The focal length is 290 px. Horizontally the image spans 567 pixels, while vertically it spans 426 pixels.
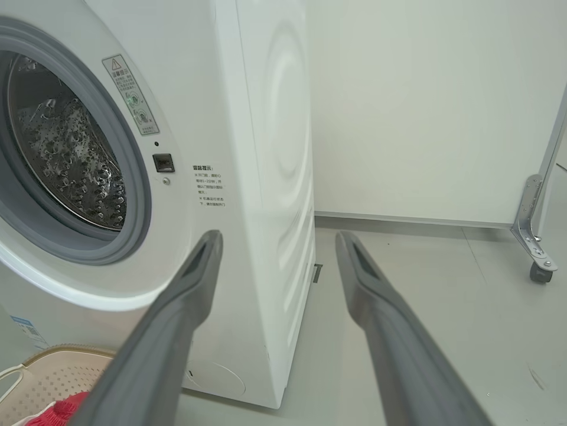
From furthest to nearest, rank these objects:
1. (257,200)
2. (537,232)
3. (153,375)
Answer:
(537,232)
(257,200)
(153,375)

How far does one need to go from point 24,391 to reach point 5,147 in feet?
1.34

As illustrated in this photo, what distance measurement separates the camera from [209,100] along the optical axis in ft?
0.83

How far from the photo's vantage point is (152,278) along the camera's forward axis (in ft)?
1.31

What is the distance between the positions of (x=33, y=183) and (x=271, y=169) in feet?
1.38

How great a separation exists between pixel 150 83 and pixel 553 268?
91.5cm

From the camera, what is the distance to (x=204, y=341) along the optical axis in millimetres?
414

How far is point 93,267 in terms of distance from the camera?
42.1 centimetres

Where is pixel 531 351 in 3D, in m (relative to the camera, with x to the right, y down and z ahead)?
(0.493, 0.275, 0.569)

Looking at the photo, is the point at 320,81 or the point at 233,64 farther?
the point at 320,81

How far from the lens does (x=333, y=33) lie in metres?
0.75

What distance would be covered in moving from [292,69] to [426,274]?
25.02 inches

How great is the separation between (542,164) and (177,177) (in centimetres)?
90.0

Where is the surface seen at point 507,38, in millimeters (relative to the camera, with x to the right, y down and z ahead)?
(487, -381, 669)

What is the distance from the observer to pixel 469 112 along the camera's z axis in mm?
755

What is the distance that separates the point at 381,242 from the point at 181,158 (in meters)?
0.80

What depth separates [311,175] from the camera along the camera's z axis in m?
0.72

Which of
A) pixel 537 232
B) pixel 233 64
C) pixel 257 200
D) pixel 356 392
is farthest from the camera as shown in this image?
pixel 537 232

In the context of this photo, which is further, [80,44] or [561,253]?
[561,253]

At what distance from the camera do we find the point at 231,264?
329 mm

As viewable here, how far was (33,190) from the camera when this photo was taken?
465 mm

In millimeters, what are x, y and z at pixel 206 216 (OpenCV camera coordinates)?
(-85, 4, 305)

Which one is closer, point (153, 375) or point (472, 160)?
point (153, 375)
